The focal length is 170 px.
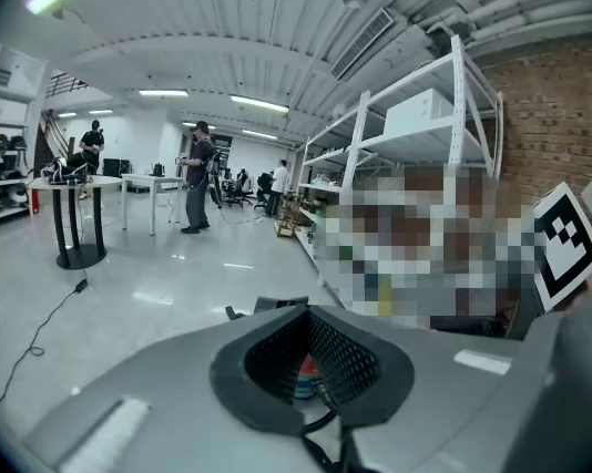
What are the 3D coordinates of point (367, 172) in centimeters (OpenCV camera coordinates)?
(95.5, -86.1, 203.5)

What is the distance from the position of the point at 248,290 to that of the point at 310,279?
0.686 m

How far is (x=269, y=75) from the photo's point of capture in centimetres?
230.6

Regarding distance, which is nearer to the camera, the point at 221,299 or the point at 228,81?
the point at 221,299

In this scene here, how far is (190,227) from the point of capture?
232.9 centimetres

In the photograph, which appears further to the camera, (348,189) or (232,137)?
(232,137)

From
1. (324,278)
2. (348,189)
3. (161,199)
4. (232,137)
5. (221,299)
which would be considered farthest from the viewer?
(232,137)

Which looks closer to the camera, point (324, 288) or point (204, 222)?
point (324, 288)

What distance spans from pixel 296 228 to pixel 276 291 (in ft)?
5.581

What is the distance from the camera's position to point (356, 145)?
1.307 meters

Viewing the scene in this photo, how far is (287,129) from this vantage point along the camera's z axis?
467.6 cm

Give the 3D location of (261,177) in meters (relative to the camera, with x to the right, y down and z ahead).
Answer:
(-1.056, -1.745, 4.797)

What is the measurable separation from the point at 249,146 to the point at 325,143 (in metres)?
2.919

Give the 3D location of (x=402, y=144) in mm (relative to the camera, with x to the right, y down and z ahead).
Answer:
(739, -636, 936)

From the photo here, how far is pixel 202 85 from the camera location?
2675 millimetres

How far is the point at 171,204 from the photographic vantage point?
11.010ft

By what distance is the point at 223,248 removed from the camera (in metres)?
2.090

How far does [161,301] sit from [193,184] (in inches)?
65.38

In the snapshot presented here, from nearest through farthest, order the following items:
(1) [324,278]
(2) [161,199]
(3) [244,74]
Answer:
(1) [324,278] < (3) [244,74] < (2) [161,199]

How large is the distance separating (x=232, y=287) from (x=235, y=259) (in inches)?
21.22

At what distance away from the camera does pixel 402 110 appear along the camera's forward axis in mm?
818

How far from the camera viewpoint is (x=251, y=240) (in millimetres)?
2548

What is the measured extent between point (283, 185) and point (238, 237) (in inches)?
82.19
